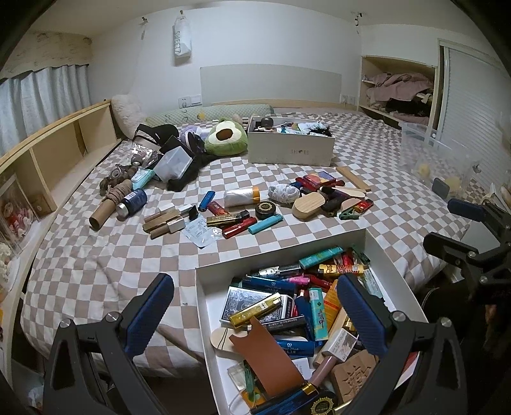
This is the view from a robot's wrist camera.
If the two were slid sideways, each keeping its distance from the camera, until they overlapped in the picture, which of the oval wooden block at 308,207 or the card deck would be partly hidden?
Answer:
The oval wooden block.
By the rule that equal-sized things look smaller with distance, which of two equal-sized objects at these positions would seem smallest, the card deck or the red lighter at 239,228?
Answer:
The red lighter.
Reading the image line by line, starting at the top like a page of text, which of the card deck or the light blue lighter at 265,223 comes earlier?
Answer:
The light blue lighter.
If a scanner read this picture from top to bottom, which of the red lighter at 239,228 or the card deck would get scanned first?
Answer:
The red lighter.
